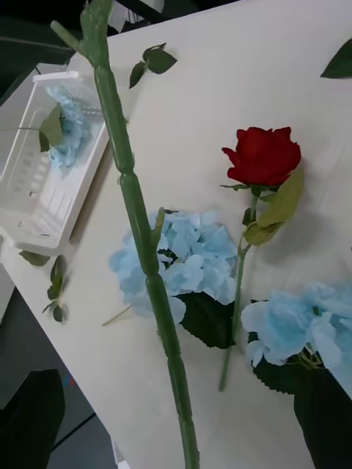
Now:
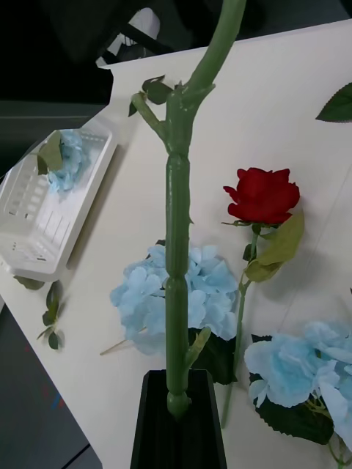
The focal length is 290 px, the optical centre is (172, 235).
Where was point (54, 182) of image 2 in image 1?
[56, 157]
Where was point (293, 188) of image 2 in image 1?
[294, 147]
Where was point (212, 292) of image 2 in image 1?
[211, 257]
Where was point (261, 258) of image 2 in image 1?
[260, 220]
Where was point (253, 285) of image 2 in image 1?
[252, 250]
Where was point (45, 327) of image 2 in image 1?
[50, 301]
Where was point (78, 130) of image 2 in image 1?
[79, 105]
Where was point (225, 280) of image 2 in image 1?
[224, 246]
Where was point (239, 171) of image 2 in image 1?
[238, 131]
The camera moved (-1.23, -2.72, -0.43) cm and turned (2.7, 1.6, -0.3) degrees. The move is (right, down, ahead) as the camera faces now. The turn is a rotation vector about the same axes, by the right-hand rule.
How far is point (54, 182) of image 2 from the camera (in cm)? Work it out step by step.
Match in image 1: (56, 157)
Lens distortion: small
Corrected for the turn = (56, 157) rotated by (-2.7, -1.6, 0.3) degrees = (48, 170)
Shift in y = 170 − 182 = -12 px
Pixels from centre = 170 − 235 = -65 px
Depth = (focal length × move down − pixels from centre × move ahead) ÷ shift = (290 × (-2.72) − (-65) × (-0.43)) ÷ (-12) = (-788.8 − 27.95) ÷ (-12) = -816.75 ÷ (-12) = 68.1 cm
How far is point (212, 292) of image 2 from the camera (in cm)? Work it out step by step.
Match in image 1: (211, 257)
Lens distortion: small
Corrected for the turn = (211, 257) rotated by (-2.7, -1.6, 0.3) degrees = (203, 271)
Shift in y = 271 − 292 = -21 px
Pixels from centre = 271 − 235 = 36 px
Depth = (focal length × move down − pixels from centre × move ahead) ÷ shift = (290 × (-2.72) − 36 × (-0.43)) ÷ (-21) = (-788.8 − (-15.48)) ÷ (-21) = -773.32 ÷ (-21) = 36.8 cm
